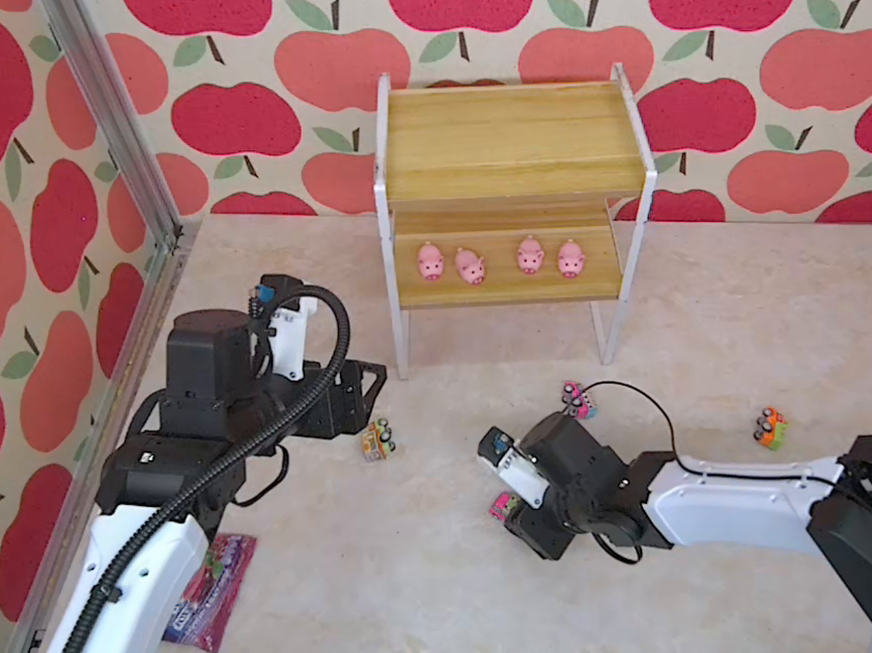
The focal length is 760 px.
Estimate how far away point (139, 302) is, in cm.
120.3
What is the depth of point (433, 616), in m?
0.855
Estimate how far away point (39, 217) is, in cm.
92.0
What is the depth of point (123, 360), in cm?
113.3
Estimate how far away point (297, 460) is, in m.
0.976
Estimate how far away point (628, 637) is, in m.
0.836
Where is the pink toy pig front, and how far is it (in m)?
(570, 257), 0.950 m
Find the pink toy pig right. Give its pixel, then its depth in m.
(430, 262), 0.943 m
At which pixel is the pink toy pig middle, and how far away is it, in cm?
(471, 267), 93.6 cm
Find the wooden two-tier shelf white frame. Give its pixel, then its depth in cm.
(491, 194), 80.2 cm
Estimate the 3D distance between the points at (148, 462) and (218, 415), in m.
0.059
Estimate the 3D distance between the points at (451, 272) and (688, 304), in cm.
39.7
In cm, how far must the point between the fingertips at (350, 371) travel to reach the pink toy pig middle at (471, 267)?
23.2
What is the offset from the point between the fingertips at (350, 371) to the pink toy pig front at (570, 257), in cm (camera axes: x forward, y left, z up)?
17.9, -24.2, 12.6
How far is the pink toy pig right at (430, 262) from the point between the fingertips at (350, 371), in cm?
22.0
